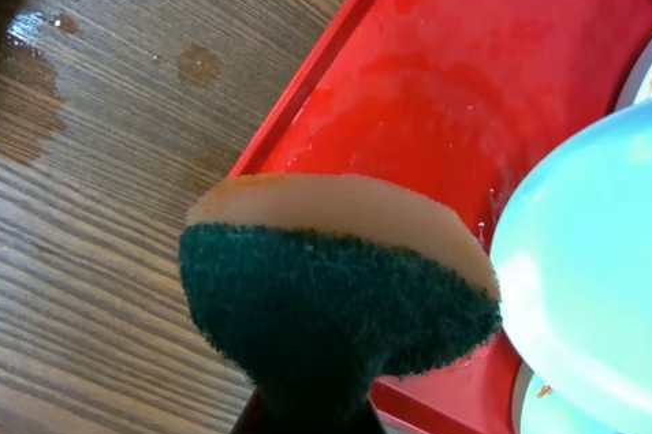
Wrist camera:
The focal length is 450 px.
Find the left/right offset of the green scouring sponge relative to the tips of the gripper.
0.5 centimeters right.
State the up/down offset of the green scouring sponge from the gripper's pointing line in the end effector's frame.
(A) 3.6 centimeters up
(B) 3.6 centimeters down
A
